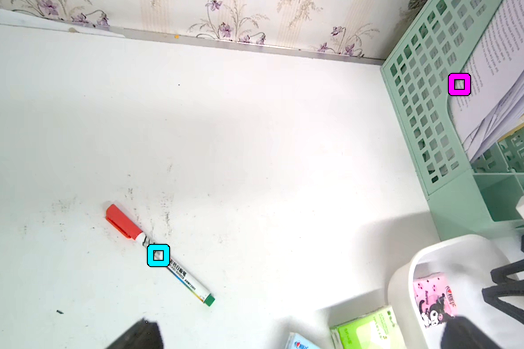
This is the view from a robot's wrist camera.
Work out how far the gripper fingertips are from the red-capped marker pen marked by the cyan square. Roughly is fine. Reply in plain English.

Straight-line range from the fingertips to the red-capped marker pen marked by the cyan square: 10 inches.

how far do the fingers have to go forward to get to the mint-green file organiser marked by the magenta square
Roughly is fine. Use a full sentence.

Moving straight along its axis, the tool tip reaches the level of the mint-green file organiser marked by the magenta square after 14 inches.

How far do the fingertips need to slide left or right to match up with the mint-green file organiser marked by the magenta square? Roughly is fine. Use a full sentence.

Laterally, the mint-green file organiser marked by the magenta square lies away from the gripper tips by 8 inches to the right.

